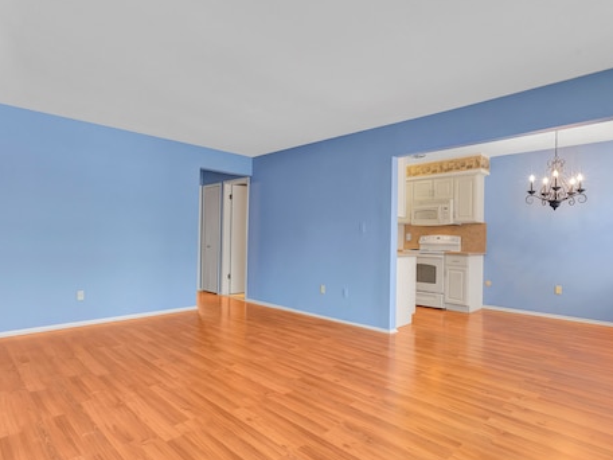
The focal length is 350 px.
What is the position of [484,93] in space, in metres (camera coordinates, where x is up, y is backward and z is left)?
(1.29, -3.22, -1.70)

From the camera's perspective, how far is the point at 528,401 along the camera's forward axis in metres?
2.29

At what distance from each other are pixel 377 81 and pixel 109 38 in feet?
6.75

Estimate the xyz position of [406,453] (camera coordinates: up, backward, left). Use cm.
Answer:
(-119, -176, -54)

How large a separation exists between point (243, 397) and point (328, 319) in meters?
2.58

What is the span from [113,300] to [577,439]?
5177 mm

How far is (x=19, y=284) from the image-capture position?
4.41m

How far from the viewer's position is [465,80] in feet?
9.82

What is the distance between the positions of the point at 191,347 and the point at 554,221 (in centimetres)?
539

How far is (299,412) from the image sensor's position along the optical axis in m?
2.29

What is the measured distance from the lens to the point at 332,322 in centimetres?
487

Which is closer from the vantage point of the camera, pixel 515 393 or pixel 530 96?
pixel 515 393

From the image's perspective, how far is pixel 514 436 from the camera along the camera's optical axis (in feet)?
6.12

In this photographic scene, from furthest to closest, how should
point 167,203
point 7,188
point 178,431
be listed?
point 167,203
point 7,188
point 178,431

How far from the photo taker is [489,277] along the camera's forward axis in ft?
18.9

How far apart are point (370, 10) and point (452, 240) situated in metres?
4.70

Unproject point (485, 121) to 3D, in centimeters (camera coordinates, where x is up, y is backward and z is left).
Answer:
(108, -339, -181)

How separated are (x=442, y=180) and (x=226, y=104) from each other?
393 cm

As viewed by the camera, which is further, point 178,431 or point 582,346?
point 582,346

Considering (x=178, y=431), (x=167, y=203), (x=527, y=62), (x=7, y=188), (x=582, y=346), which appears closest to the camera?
(x=178, y=431)

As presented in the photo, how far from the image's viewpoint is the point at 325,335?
4.18 metres

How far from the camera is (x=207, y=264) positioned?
764cm

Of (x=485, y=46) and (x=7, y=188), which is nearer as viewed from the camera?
(x=485, y=46)
